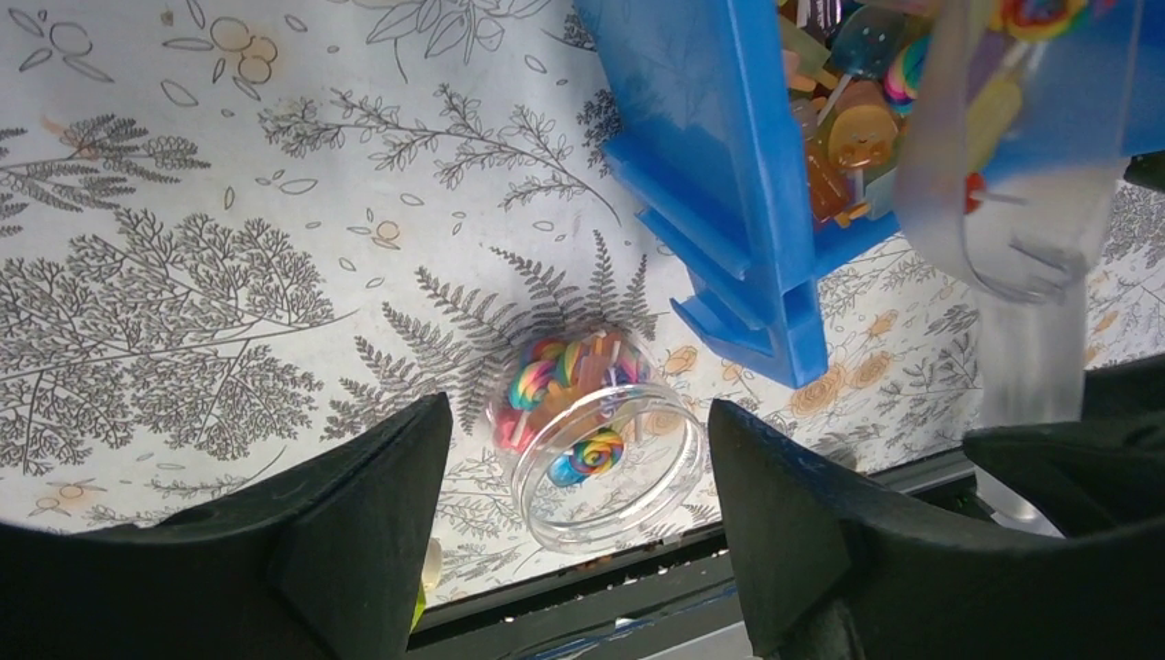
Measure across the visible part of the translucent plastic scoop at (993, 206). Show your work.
Physical span ≈ 5.8 cm
Edges: (895, 196), (1107, 218)
Span in pixels = √((1107 − 895)² + (218 − 196)²) = 213 px
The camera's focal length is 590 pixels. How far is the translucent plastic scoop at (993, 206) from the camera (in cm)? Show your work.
Depth = focal length × physical span ÷ span in pixels = 590 × 5.8 ÷ 213 = 16.1 cm
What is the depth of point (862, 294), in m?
0.33
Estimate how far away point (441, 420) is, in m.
0.14
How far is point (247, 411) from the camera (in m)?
0.23
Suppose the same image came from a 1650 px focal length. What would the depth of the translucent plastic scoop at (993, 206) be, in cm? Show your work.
Depth = focal length × physical span ÷ span in pixels = 1650 × 5.8 ÷ 213 = 44.9 cm
